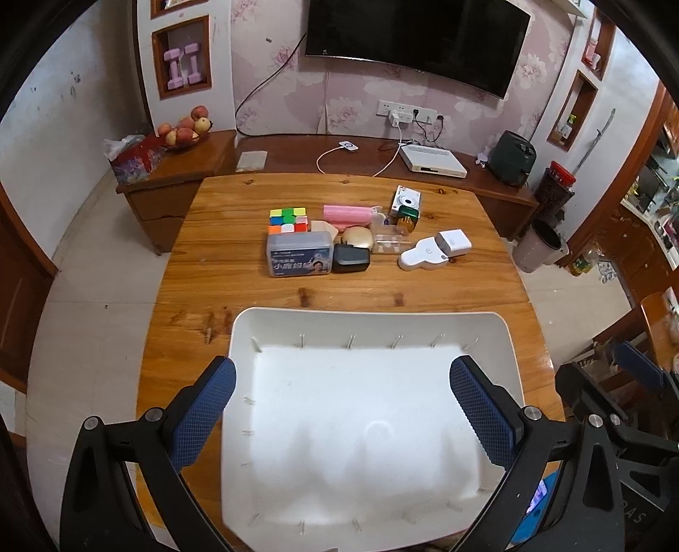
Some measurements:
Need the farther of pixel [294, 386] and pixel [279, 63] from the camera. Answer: pixel [279, 63]
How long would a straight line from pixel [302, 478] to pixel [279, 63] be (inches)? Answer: 55.0
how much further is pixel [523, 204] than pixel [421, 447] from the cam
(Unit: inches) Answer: 37.6
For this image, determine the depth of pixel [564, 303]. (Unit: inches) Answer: 50.7
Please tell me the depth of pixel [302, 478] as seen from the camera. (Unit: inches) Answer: 9.0
